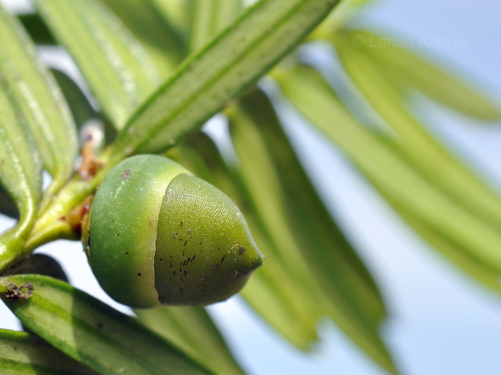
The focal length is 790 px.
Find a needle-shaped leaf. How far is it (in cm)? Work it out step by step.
Pixel: (306, 219)
Opposite edges: (237, 106), (394, 371)
Size in pixels = √((394 − 237)² + (371 − 106)²) = 308 px
Physical size ≈ 1.6 cm
Depth = focal length × physical size ÷ size in pixels = 790 × 1.6 ÷ 308 = 4.1 cm
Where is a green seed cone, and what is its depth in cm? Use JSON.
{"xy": [151, 237], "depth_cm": 2.8}
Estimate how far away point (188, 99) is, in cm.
3.2
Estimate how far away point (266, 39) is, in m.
0.03
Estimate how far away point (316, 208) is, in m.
0.04
